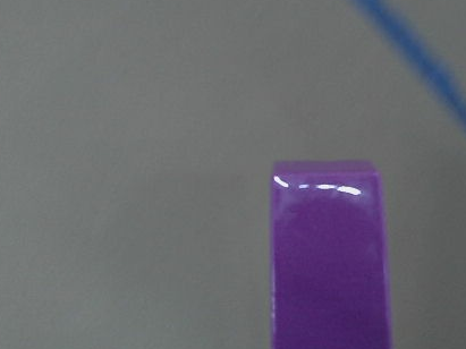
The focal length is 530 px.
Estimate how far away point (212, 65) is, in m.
0.226
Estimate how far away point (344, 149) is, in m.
0.226
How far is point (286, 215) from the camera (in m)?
0.145
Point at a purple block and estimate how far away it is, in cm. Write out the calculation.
Position in the image: (330, 296)
Edge pixels: (272, 266), (387, 266)
Apparent span = 387 - 272 = 115 px
Real span ≈ 3.1 cm
Depth = focal length · real span / apparent span = 530 · 3.1 / 115 = 14.3 cm
